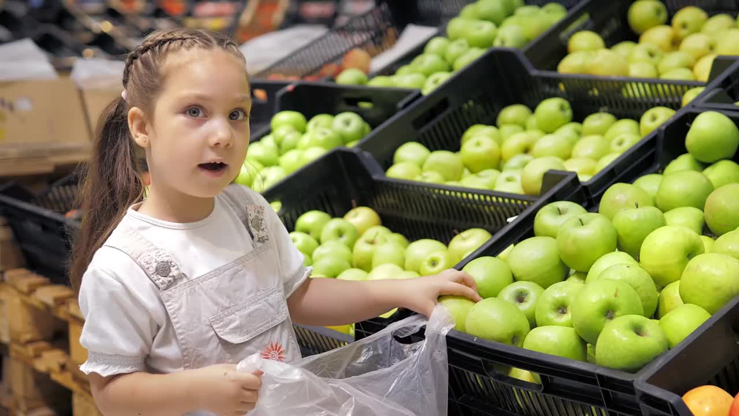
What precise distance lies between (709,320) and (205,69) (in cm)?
93

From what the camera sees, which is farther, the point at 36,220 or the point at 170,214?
the point at 36,220

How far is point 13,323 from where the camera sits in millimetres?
3248

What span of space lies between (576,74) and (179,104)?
1696 mm

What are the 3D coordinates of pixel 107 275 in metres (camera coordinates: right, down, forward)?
(-0.44, 0.11, 1.32)

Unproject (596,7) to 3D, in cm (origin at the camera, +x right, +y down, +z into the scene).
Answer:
(91, -80, 316)

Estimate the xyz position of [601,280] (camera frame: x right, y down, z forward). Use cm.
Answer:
(41, 13, 141)

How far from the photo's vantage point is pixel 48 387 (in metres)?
3.34

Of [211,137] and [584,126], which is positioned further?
[584,126]

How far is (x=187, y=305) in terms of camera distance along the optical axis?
4.54 feet

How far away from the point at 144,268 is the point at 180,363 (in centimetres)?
18

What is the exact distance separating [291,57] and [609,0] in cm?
152

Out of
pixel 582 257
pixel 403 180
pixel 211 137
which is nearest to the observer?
pixel 211 137

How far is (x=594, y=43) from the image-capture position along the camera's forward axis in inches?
117

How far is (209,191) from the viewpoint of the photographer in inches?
53.3

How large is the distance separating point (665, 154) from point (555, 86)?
2.48 ft

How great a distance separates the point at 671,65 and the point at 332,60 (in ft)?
5.51

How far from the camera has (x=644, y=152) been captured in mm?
2100

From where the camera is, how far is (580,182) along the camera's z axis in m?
2.02

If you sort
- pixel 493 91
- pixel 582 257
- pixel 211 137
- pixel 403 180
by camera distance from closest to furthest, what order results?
pixel 211 137, pixel 582 257, pixel 403 180, pixel 493 91

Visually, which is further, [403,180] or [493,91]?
[493,91]

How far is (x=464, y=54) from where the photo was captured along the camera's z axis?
3.31 m

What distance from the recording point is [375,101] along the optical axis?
305 cm
